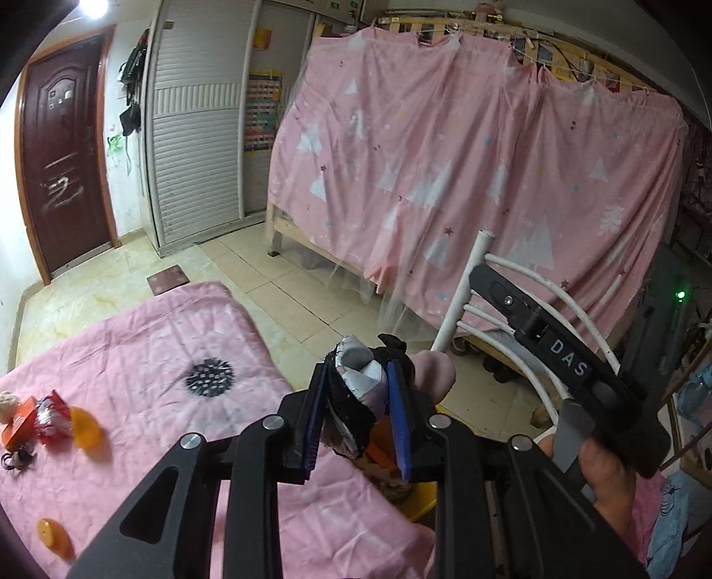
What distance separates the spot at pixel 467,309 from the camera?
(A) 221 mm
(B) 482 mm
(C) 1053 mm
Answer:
(B) 482 mm
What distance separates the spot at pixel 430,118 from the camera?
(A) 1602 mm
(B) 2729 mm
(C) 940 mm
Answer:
(C) 940 mm
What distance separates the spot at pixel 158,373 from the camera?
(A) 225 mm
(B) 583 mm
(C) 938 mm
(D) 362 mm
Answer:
(A) 225 mm
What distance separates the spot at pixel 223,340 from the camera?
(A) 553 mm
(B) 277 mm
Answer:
(B) 277 mm
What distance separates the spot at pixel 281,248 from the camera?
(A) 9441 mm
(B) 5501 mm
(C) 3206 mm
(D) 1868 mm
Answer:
(D) 1868 mm
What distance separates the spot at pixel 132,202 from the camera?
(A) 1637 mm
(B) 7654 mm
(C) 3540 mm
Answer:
(A) 1637 mm
